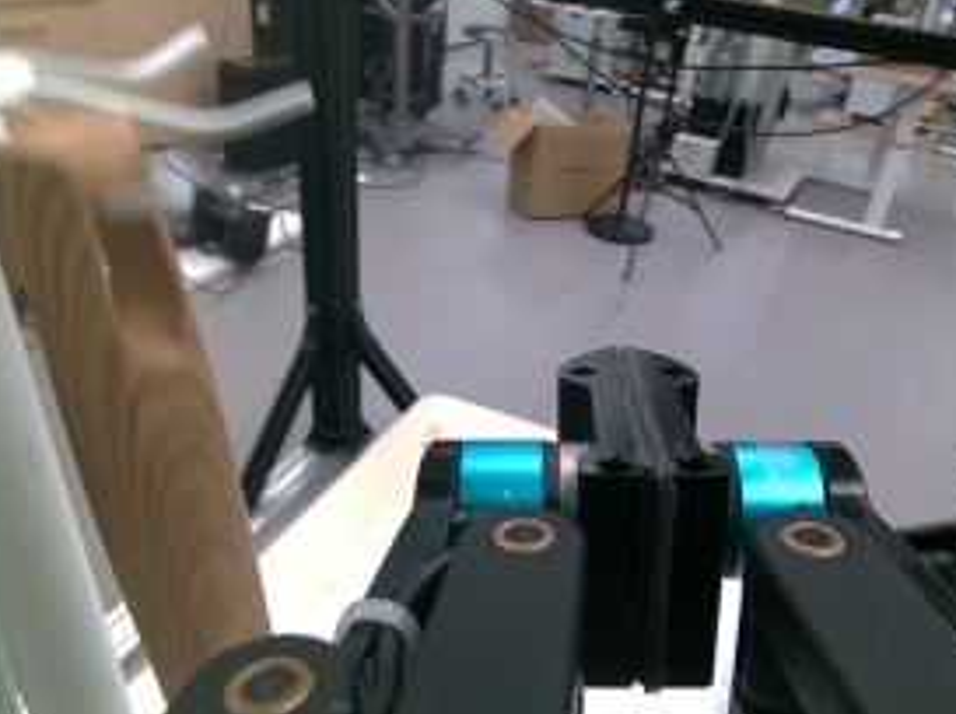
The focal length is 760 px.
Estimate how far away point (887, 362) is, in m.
2.34
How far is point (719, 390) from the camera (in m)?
2.08
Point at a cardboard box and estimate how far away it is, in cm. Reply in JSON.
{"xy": [569, 159], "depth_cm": 295.7}
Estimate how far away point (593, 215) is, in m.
3.09
